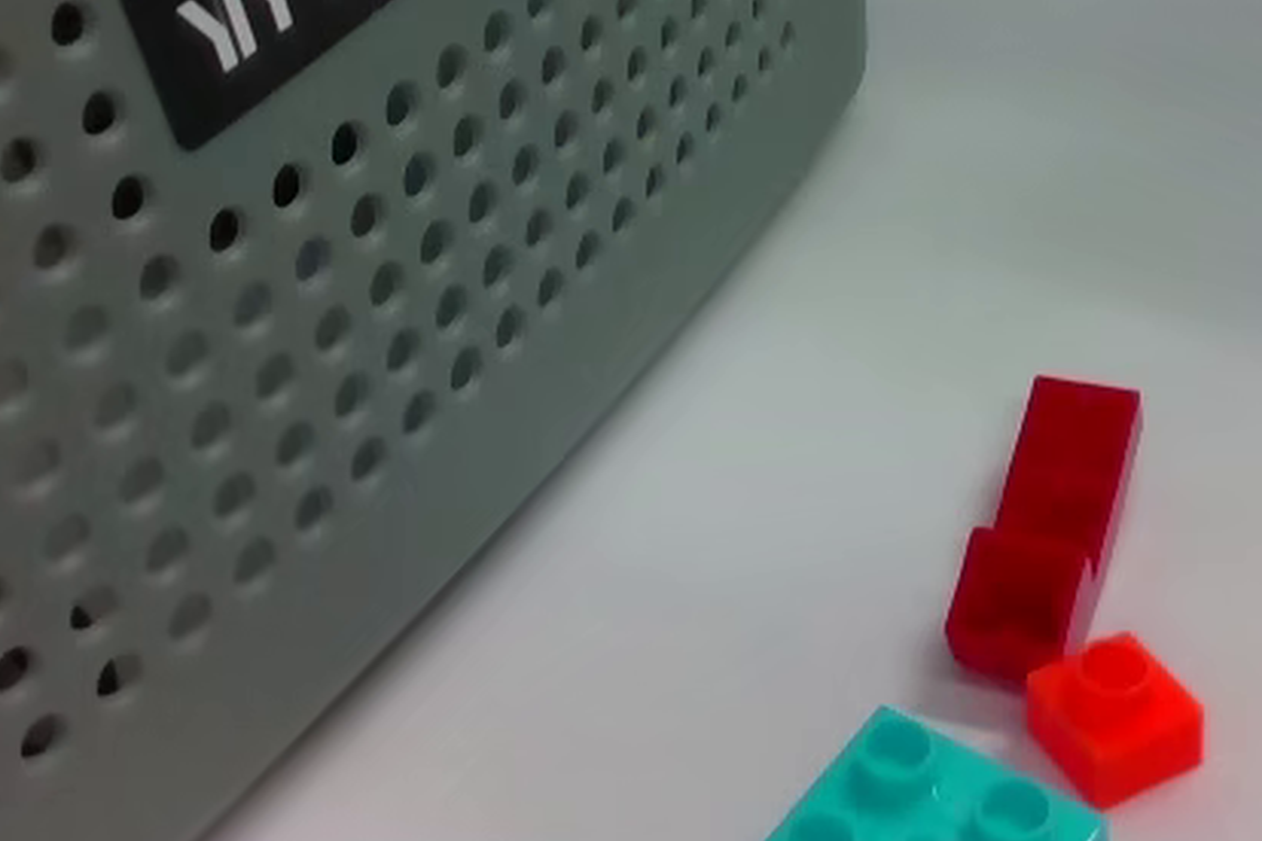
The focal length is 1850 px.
(1) Would a 0.04 meters slot accommodate the small red block seen at (1114,717) widthwise?
(a) No
(b) Yes
Solution: (b) Yes
